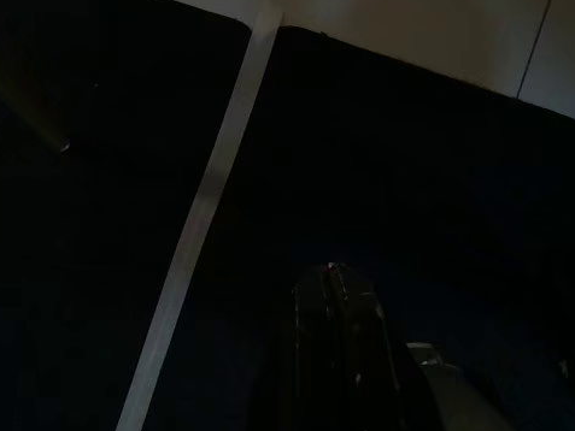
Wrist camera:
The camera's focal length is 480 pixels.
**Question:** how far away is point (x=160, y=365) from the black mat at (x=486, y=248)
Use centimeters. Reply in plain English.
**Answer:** The black mat at (x=486, y=248) and point (x=160, y=365) sit about 46.2 cm from each other.

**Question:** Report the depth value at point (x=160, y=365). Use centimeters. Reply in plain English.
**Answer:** In this image, the depth of point (x=160, y=365) is roughly 64.7 cm.

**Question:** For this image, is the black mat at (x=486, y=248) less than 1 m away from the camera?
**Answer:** Yes.

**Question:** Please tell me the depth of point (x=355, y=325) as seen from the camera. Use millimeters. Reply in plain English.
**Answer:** Point (x=355, y=325) has a depth from the camera of 77 mm.

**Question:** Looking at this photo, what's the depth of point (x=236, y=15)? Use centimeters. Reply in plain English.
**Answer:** The z-distance from the camera to point (x=236, y=15) is 68.4 cm.

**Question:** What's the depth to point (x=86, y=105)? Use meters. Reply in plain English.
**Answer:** The distance from the camera to point (x=86, y=105) is 0.686 m.

